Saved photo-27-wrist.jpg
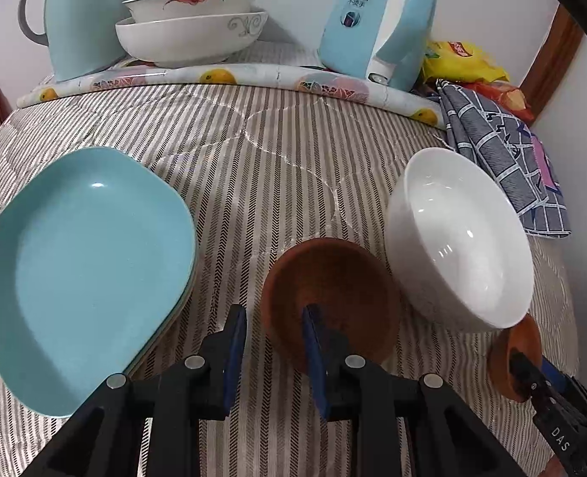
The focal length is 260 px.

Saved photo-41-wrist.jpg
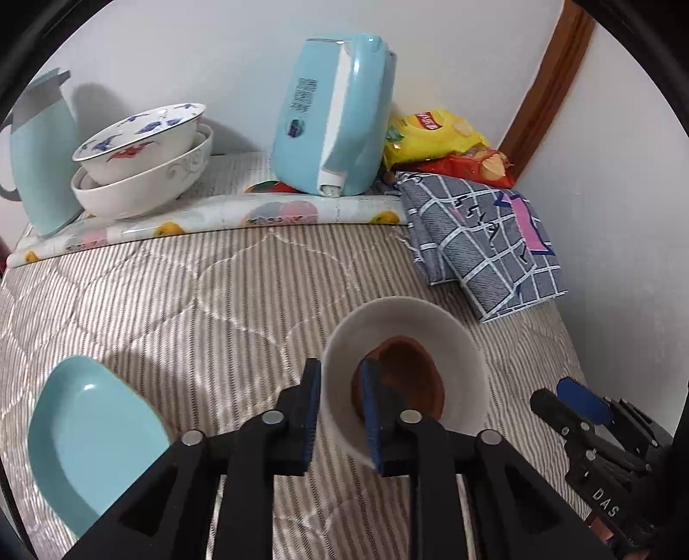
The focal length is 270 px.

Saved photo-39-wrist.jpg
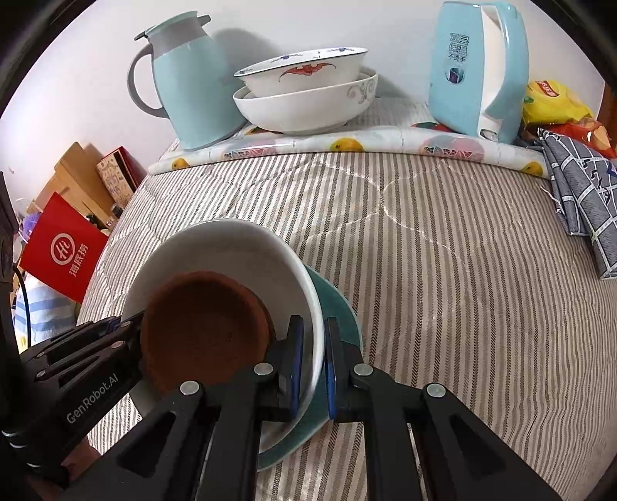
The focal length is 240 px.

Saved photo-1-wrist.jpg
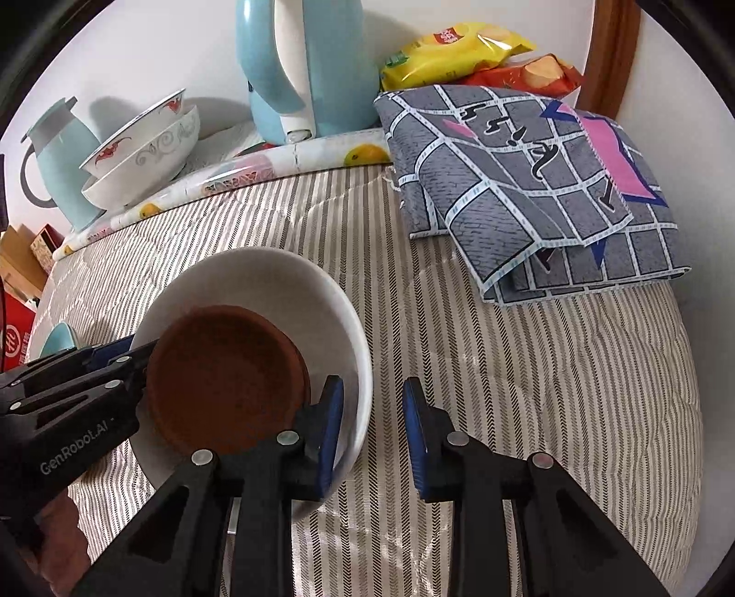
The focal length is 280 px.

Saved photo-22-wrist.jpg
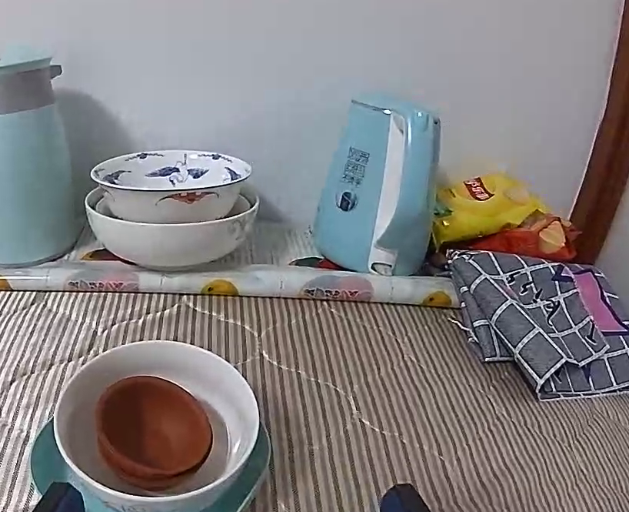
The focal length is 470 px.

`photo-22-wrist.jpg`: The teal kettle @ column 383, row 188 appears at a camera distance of 51.5 cm.
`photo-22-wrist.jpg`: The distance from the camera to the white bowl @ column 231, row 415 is 27.9 cm.
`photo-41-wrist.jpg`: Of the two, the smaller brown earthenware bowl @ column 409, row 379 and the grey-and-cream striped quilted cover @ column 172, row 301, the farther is the grey-and-cream striped quilted cover.
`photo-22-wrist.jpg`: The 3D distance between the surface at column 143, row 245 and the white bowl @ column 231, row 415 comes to 23.1 cm.
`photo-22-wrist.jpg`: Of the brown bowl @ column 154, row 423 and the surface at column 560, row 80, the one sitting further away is the surface at column 560, row 80.
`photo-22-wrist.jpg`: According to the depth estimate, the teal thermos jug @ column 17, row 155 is 42.3 cm from the camera.
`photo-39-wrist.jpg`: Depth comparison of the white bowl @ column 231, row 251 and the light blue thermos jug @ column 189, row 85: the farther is the light blue thermos jug.
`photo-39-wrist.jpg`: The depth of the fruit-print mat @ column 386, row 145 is 22.8 cm.
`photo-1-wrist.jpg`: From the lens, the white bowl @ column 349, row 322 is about 10.1 cm away.
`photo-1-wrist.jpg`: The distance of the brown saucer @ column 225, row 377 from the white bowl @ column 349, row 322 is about 6.3 cm.
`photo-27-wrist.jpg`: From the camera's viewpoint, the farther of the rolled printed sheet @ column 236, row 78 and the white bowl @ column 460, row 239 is the rolled printed sheet.
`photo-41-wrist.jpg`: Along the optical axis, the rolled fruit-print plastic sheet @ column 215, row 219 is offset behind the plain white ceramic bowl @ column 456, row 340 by 5.6 cm.
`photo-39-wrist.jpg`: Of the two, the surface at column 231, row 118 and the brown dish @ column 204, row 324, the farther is the surface at column 231, row 118.
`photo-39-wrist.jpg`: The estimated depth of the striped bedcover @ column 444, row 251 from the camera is 17.4 cm.
